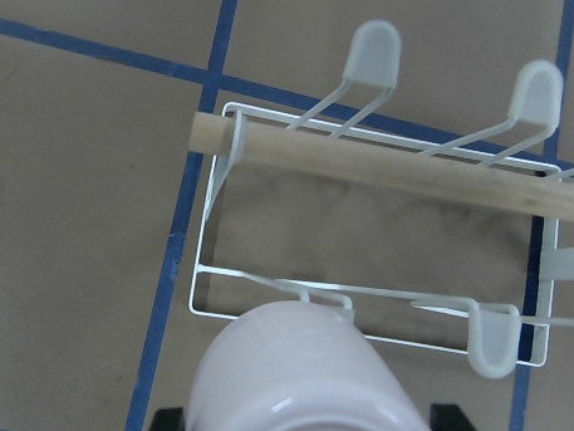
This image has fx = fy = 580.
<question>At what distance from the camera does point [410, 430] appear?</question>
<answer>12.8 cm</answer>
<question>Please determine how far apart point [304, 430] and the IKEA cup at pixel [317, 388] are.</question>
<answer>0.9 cm</answer>
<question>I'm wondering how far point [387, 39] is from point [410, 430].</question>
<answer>14.3 cm</answer>
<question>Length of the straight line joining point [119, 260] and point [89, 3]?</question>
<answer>16.6 cm</answer>
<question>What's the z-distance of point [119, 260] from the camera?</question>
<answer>34.9 cm</answer>
